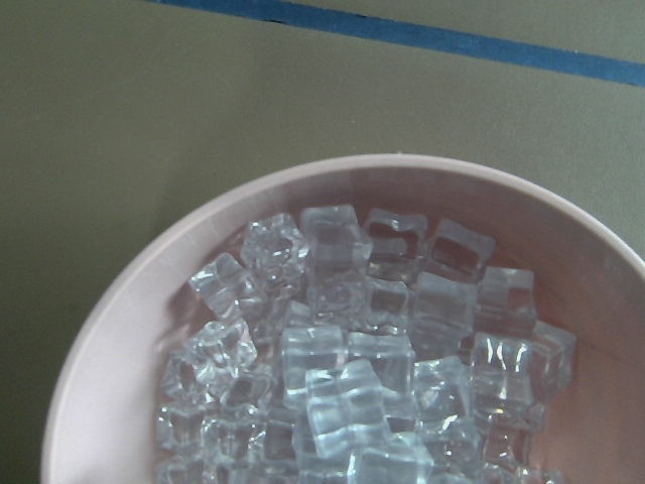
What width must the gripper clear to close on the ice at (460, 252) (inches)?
0.9 inches
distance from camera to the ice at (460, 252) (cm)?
18.0 centimeters
